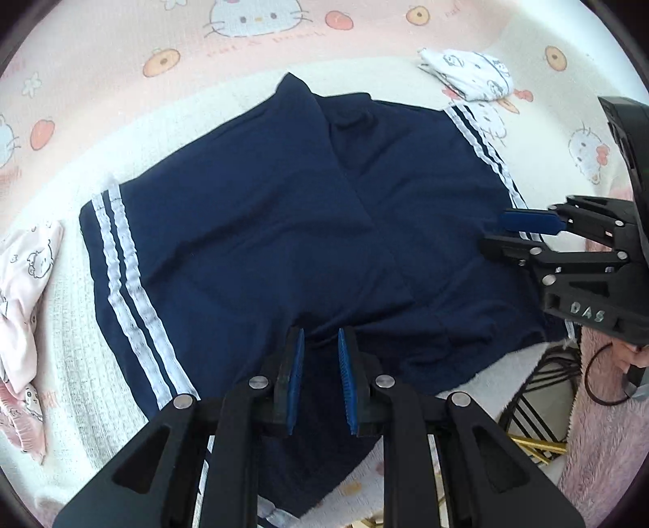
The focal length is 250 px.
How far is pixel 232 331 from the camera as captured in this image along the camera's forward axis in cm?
12.4

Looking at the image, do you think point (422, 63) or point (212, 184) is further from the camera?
point (422, 63)

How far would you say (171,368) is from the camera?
0.113 m

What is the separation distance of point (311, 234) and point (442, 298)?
3.44 inches

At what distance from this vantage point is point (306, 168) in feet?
0.527

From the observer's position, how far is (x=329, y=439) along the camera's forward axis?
10.7cm

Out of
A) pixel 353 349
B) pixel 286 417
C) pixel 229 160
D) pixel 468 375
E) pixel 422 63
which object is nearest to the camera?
pixel 286 417

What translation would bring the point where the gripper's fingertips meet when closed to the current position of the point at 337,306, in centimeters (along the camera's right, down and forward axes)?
(0.9, -1.5, 0.0)

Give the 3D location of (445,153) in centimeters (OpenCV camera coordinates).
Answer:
(10.9, -10.0, 18.3)

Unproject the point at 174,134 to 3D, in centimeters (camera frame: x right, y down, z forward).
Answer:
(-13.8, -12.6, 18.1)

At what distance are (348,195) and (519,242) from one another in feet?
0.403

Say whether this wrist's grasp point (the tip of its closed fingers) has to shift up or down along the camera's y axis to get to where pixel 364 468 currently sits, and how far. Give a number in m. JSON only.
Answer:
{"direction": "down", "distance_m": 0.075}

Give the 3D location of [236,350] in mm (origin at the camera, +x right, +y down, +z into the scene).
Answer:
(-44, 43, 121)

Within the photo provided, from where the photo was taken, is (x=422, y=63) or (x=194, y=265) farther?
(x=422, y=63)

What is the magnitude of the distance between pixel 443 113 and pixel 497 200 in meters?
0.118

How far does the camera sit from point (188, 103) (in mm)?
202

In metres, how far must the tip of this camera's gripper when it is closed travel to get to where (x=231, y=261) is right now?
0.065

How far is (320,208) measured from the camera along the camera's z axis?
15.0cm

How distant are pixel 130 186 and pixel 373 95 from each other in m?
0.252

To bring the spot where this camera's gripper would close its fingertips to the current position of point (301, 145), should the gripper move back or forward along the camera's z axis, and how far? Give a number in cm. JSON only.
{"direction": "forward", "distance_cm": 3.8}

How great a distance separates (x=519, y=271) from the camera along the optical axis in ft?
0.472

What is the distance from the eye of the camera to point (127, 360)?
0.356 ft

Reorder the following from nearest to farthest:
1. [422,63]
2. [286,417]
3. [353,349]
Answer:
[286,417] < [353,349] < [422,63]

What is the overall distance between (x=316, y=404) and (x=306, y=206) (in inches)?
4.46

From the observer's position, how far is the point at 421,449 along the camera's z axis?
0.046 meters

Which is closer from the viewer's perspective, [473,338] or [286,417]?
[286,417]

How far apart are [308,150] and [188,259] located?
111 mm
